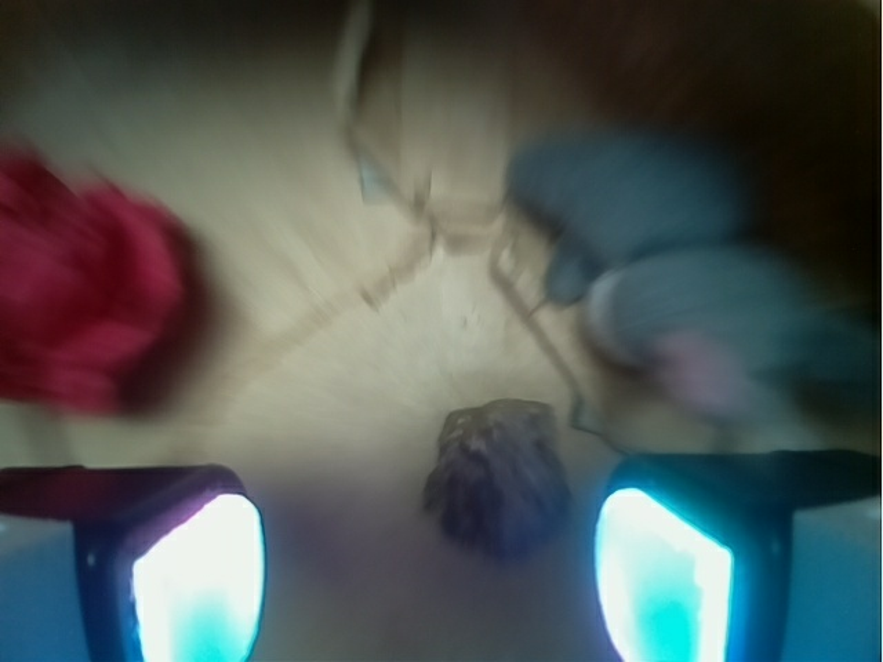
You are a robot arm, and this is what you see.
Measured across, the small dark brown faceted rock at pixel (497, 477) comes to 3.4 cm.
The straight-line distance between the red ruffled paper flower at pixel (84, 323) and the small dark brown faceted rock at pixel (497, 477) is 9.2 cm.
